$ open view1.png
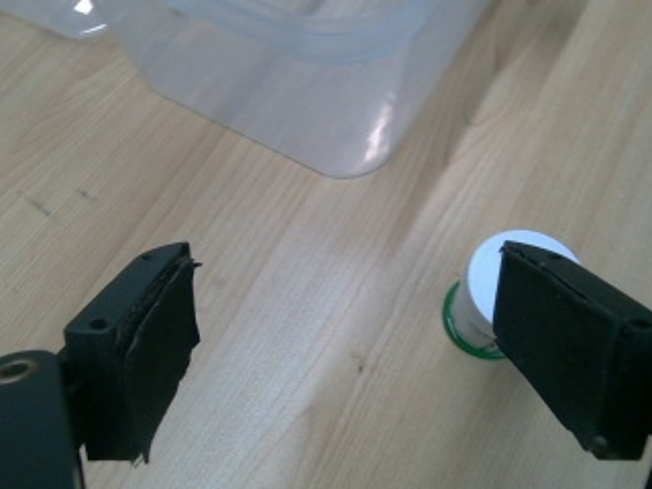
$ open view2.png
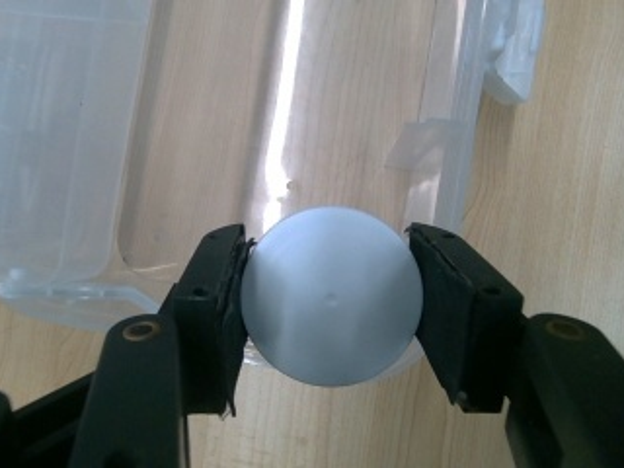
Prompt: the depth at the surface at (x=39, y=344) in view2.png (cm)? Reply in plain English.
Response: I'd say 26.8cm.

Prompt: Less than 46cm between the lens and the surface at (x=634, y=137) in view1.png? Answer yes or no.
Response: yes

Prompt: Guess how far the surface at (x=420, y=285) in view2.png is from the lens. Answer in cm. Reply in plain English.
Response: The depth is 9.1cm.

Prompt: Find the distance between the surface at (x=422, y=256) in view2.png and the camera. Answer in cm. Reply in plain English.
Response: Around 9.4cm.

